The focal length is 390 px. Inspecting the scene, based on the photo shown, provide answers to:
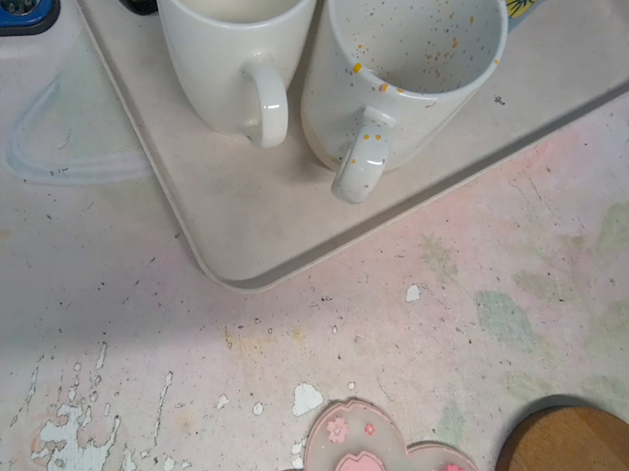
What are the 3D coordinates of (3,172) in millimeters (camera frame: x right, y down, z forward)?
(-212, -41, 244)

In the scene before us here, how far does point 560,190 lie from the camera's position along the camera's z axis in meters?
0.328

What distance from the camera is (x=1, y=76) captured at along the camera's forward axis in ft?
0.859

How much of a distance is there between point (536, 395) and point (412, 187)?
157 mm

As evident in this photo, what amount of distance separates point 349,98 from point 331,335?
0.136 metres

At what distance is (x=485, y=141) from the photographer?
0.324 meters

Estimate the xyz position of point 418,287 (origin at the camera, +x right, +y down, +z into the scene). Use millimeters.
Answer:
(70, 36, 283)

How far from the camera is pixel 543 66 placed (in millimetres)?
354

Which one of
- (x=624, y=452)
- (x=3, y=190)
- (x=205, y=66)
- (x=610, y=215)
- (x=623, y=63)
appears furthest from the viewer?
(x=623, y=63)

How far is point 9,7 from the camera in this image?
266 millimetres

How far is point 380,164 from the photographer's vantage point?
19.7 cm

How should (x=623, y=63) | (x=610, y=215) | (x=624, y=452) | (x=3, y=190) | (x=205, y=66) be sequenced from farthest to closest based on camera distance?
1. (x=623, y=63)
2. (x=610, y=215)
3. (x=624, y=452)
4. (x=3, y=190)
5. (x=205, y=66)

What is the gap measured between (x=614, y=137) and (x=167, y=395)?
378mm

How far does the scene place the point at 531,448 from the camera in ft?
0.843

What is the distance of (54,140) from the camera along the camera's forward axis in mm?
257

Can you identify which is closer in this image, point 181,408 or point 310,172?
point 181,408

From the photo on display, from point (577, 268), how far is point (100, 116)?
35.7 centimetres

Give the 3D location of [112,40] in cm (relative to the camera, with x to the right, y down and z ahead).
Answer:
(-14.9, -13.1, 28.4)

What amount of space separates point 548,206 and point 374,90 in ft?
0.632

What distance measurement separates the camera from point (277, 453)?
232 mm

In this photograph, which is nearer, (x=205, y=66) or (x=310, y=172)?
(x=205, y=66)

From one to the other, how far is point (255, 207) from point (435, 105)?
0.405 feet

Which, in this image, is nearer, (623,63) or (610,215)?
(610,215)
